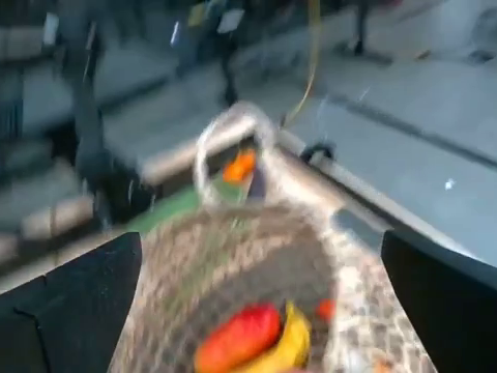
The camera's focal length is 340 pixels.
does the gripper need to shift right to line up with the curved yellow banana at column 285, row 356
Yep.
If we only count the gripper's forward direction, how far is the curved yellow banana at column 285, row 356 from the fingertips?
0.18 m.
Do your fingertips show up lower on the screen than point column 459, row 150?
Yep.
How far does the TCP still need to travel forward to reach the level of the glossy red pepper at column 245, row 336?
0.20 m.
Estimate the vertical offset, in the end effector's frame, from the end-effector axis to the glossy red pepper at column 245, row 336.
0.23 m down.
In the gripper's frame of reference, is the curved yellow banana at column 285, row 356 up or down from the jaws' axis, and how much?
0.24 m down.
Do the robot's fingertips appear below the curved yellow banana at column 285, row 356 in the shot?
Nope.
